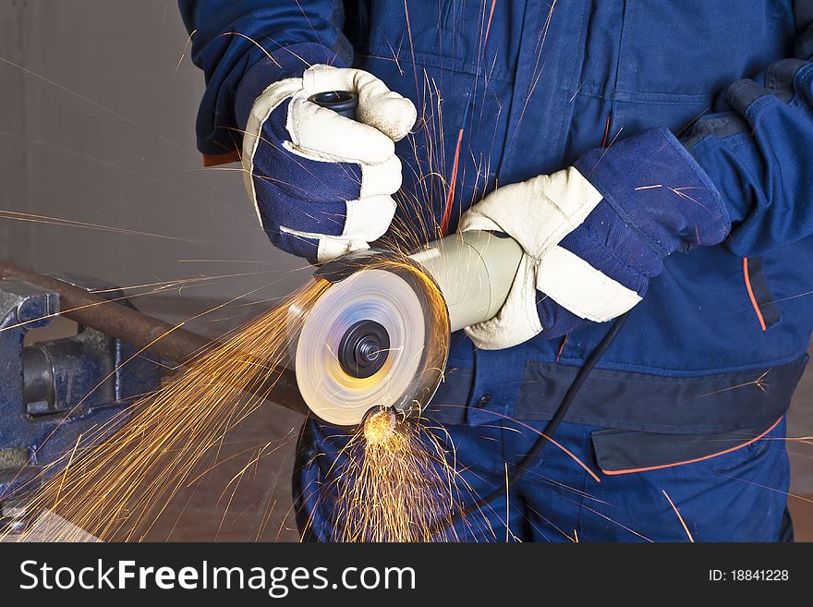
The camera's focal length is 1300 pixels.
Q: What distance separates the grinding disc at pixel [401, 357] from the camera, in inches? Just the number.
A: 38.7
Q: What distance separates the spot at pixel [5, 371] from the camera, in inches? Just the number.
A: 38.0
Q: What distance separates the angle grinder from the camera, in inches? Just the number.
A: 38.2
Q: What distance separates the white leather work glove at pixel [595, 234] from the camera, in inches? Just the number.
A: 40.1
Q: What distance separates the disc center nut from the camera, in inches? Just the number.
A: 37.8
Q: What distance separates the black cable from the camera, in inches? Just the number.
A: 45.0
Q: The coverall pocket at pixel [673, 449] is less than 100 inches from camera, true?
A: Yes.
Q: Estimate depth: the spot at pixel [7, 515]. (Unit: inches) Just the number.
A: 39.2
